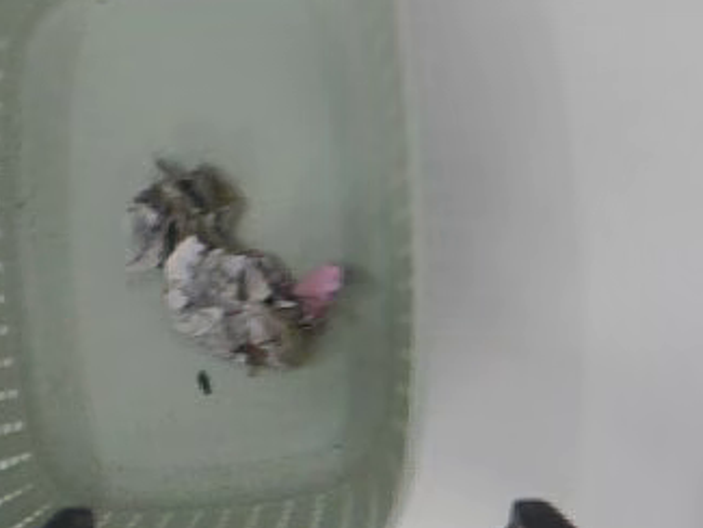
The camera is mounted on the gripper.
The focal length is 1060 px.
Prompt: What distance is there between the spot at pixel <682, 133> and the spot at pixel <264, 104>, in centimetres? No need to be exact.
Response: Straight-line distance, the spot at pixel <682, 133> to the spot at pixel <264, 104>: 13 cm.

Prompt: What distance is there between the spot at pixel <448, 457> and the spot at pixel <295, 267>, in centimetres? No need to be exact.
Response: Straight-line distance, the spot at pixel <448, 457> to the spot at pixel <295, 267>: 8 cm.

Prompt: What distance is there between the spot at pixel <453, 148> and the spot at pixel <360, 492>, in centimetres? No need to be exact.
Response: Straight-line distance, the spot at pixel <453, 148> to the spot at pixel <360, 492>: 11 cm.

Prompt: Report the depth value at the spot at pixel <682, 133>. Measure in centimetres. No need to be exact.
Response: The range from the camera to the spot at pixel <682, 133> is 33 cm.

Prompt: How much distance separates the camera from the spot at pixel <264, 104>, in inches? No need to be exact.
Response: The spot at pixel <264, 104> is at a depth of 14 in.

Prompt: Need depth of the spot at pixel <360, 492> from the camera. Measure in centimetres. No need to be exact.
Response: The depth of the spot at pixel <360, 492> is 31 cm.

